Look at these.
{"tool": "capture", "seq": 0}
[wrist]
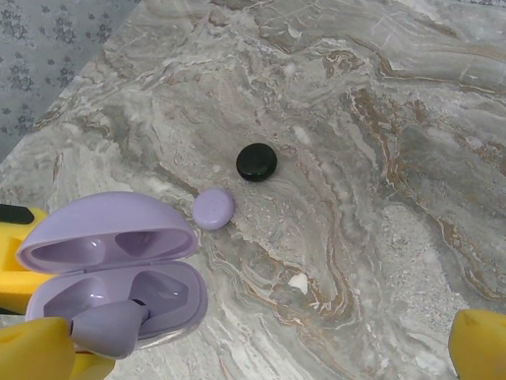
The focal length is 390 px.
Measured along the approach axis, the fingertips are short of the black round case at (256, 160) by 350 mm.
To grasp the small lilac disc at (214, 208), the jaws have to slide left.
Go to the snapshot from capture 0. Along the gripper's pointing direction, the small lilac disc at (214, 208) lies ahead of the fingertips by 316 mm.
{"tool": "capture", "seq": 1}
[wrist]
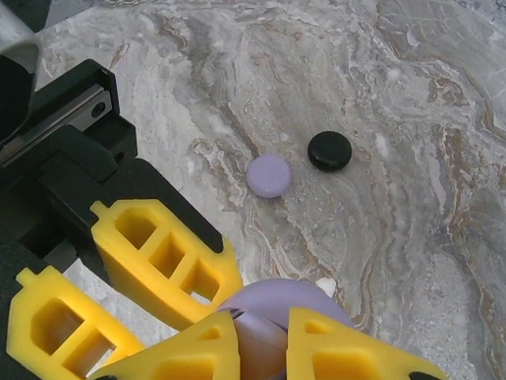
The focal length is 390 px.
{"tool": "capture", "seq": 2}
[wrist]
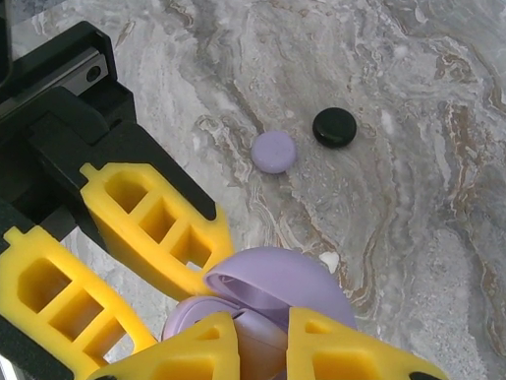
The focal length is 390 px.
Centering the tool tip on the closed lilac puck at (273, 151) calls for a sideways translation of 17 mm right.
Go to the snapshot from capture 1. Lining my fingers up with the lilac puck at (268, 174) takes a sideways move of 12 mm right.
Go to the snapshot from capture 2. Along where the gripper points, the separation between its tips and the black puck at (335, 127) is 344 mm.
